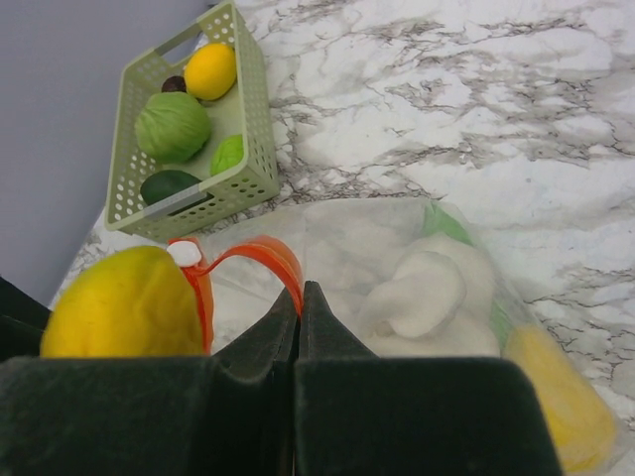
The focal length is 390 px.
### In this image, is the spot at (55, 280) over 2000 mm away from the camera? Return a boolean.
False

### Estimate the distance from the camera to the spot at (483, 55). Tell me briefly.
417 mm or so.

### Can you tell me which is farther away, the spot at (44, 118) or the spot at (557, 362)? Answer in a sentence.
It would be the spot at (44, 118).

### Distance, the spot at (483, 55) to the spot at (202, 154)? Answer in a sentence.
It comes to 374 mm.

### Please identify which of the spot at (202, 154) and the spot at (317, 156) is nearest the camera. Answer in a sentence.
The spot at (317, 156) is closest.

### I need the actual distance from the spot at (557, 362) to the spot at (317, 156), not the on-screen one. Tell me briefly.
Looks like 323 mm.

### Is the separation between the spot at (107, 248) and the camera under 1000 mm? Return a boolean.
True

